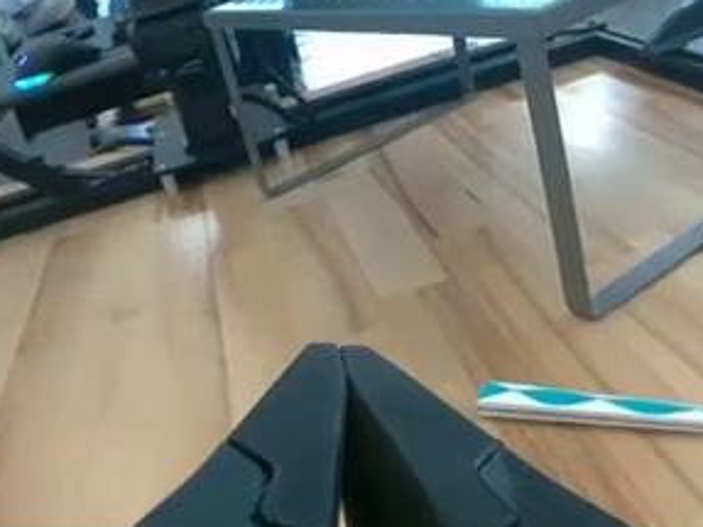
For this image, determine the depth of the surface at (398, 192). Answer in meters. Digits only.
0.595
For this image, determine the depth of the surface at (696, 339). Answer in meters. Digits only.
0.371
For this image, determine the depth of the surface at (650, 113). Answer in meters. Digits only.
0.612
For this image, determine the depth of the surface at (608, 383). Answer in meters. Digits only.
0.359
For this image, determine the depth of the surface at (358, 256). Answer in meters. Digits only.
0.518
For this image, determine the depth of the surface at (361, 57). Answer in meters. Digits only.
0.849
